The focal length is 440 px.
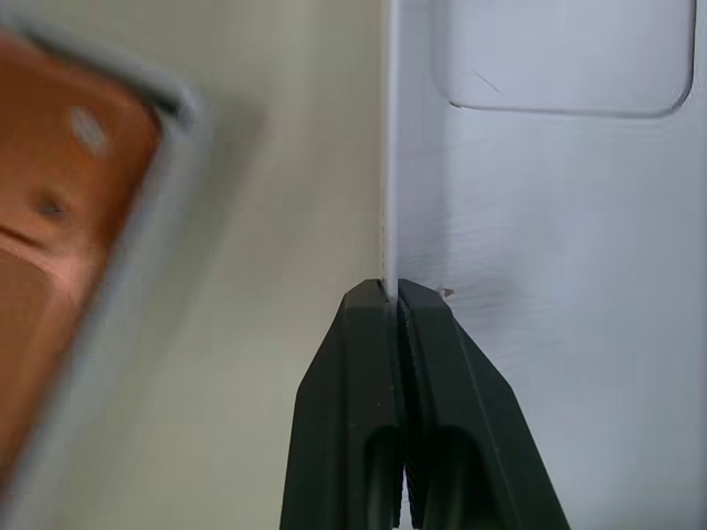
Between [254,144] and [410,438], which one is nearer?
[410,438]

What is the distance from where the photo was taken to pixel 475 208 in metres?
0.11

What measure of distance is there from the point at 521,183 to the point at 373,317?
0.06 m

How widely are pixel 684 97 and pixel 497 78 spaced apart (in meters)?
0.05

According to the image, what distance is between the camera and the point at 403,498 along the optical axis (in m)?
0.07

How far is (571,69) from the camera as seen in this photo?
0.358 feet

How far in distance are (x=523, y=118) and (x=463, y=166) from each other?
2.0cm

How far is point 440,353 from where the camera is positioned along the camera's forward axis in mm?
68

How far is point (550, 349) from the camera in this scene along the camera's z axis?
109 mm

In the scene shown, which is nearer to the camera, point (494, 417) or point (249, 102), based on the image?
point (494, 417)

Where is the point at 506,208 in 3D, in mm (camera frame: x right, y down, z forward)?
(39, -14, 107)

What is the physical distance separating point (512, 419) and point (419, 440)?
1.4 centimetres

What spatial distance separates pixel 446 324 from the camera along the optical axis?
0.07m

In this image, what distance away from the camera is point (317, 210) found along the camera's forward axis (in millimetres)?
115

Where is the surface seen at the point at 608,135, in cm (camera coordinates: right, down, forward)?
(6.7, -3.3, 11.1)

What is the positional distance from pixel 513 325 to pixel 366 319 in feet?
0.17

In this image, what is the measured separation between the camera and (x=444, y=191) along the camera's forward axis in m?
0.11

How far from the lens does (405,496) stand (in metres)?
0.07

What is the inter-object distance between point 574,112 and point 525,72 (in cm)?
1.7

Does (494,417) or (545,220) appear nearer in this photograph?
(494,417)

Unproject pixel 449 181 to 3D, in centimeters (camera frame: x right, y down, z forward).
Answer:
(2.5, -2.0, 10.6)
